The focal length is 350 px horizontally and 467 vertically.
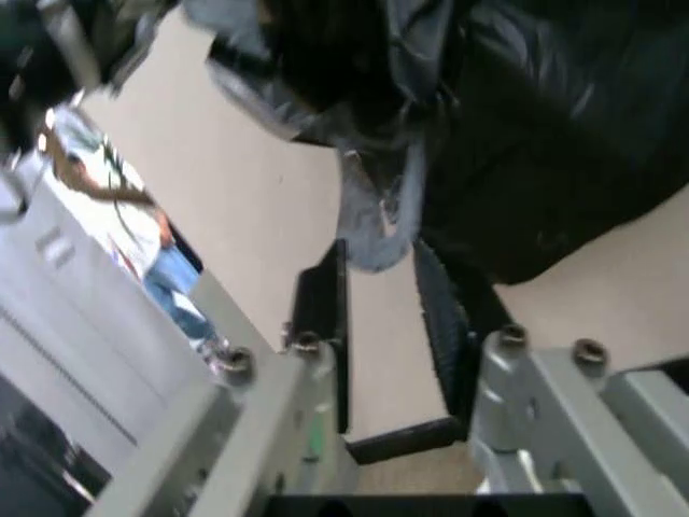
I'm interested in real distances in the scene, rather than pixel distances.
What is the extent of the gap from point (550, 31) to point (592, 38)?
35 mm

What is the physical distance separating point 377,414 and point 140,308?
977mm

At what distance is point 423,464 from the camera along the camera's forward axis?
0.712m

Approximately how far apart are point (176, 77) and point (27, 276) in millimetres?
915

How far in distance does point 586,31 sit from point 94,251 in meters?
1.386

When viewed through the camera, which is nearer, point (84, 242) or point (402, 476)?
point (402, 476)

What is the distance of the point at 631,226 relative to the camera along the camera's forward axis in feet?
1.251

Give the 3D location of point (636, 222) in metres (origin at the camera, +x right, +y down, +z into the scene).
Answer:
(0.320, -0.030, 0.377)

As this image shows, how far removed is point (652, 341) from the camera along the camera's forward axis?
0.436 metres

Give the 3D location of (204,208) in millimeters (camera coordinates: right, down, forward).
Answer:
(-254, -71, 644)

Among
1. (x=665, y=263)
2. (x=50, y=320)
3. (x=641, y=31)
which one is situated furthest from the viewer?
(x=50, y=320)

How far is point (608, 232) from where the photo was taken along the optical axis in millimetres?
393

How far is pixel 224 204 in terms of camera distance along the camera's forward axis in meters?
0.616

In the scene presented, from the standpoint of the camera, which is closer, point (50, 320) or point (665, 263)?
point (665, 263)

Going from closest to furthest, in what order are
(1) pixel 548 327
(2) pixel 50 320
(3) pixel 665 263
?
(3) pixel 665 263 < (1) pixel 548 327 < (2) pixel 50 320

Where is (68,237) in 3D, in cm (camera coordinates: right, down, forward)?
(-89.6, -5.4, 113.5)

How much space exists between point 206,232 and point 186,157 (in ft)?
0.392

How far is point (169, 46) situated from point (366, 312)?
43.1 centimetres

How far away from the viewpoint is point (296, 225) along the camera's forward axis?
573 millimetres

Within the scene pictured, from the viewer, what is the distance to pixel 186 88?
0.527m

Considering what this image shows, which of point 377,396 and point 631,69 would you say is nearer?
point 631,69

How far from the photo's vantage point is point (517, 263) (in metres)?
0.402

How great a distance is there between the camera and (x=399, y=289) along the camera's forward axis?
0.551 m
